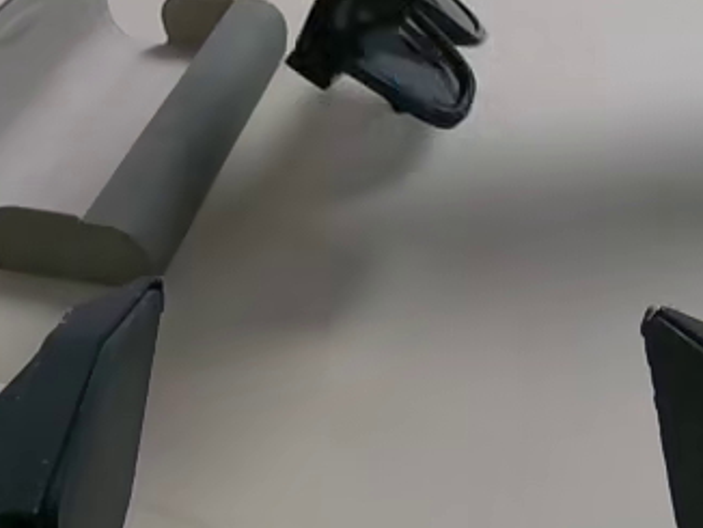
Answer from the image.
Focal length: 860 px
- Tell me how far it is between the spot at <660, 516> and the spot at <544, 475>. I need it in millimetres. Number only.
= 31
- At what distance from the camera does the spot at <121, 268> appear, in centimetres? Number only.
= 27.2
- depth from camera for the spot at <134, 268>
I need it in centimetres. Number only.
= 27.0
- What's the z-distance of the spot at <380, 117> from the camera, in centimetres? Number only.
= 35.3
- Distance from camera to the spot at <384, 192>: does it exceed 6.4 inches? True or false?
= True.
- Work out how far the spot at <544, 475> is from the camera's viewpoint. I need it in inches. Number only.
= 9.1
